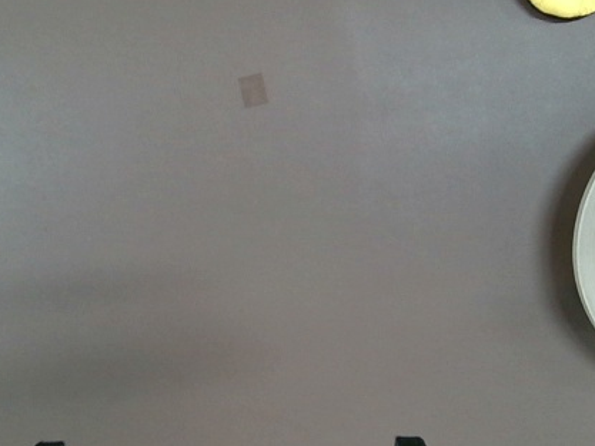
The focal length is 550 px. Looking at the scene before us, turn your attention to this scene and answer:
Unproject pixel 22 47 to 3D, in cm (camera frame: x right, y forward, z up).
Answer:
(-26.9, 52.9, 17.1)

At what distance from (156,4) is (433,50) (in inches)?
10.59

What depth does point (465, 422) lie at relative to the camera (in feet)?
1.894

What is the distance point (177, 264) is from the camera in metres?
0.551

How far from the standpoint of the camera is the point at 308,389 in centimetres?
56.8

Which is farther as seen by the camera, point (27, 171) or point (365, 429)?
point (365, 429)

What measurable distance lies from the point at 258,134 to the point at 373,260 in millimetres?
168

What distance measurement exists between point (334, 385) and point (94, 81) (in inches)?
15.28

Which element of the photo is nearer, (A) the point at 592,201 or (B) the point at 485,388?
(A) the point at 592,201

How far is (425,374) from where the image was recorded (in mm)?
571

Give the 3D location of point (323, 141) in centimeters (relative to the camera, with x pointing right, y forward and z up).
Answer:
(2.4, 54.5, 7.9)

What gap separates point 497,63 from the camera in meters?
0.544

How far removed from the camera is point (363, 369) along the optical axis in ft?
1.863

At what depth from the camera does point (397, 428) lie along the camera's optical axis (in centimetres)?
57.5

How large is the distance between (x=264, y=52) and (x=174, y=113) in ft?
0.345

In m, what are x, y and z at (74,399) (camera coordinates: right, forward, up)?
(-0.234, 0.562, -0.186)

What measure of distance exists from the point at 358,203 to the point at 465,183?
0.107 m

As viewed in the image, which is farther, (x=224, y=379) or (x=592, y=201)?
(x=224, y=379)

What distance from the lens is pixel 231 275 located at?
1.817 feet

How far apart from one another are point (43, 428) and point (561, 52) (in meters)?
0.647

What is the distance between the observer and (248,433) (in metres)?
0.571
